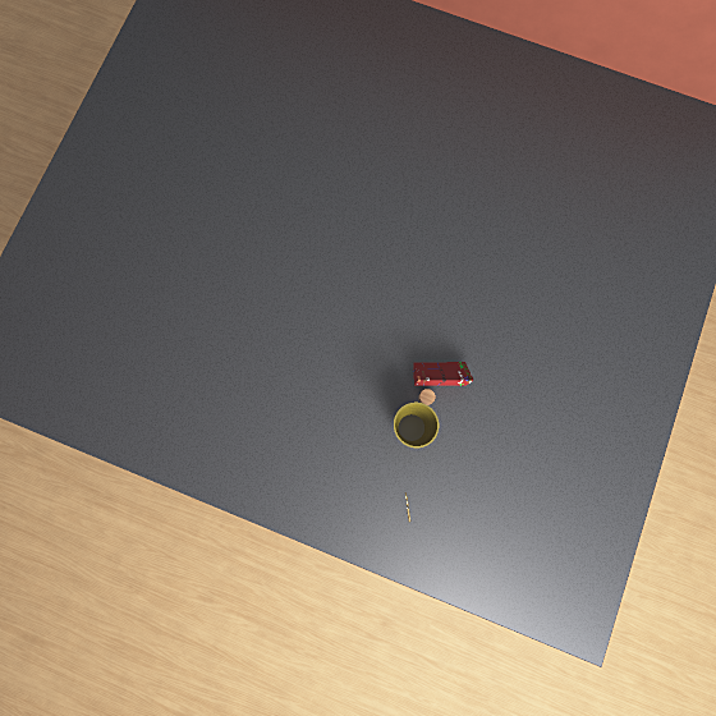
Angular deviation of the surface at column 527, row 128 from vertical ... 90°
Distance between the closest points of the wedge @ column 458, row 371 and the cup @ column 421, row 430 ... 1.8 inches
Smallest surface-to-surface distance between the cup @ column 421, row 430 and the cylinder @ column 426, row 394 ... 0.7 inches
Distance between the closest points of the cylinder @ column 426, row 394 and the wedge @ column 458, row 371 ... 0.4 inches
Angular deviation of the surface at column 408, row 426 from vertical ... 89°
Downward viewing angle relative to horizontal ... 80°
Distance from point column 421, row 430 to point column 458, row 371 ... 5.3 inches
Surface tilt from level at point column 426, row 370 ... 58°
